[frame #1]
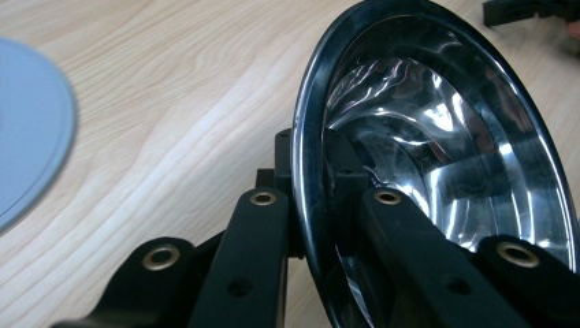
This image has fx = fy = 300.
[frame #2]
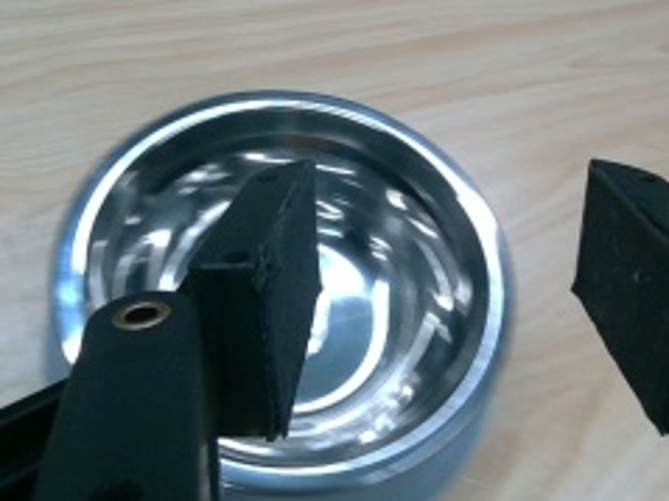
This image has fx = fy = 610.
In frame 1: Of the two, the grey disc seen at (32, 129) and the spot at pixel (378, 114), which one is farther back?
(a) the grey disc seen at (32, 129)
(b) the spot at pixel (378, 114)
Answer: a
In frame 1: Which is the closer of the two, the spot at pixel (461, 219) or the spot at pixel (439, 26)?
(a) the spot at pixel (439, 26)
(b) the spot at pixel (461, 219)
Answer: a
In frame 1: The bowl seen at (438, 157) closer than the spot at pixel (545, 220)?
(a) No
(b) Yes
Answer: a
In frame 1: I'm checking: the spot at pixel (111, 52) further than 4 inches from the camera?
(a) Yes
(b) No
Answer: a
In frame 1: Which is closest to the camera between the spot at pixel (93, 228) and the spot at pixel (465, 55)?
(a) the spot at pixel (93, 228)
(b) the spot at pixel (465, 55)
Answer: b
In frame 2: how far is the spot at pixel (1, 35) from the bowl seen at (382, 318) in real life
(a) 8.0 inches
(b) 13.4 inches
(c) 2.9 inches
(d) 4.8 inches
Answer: a
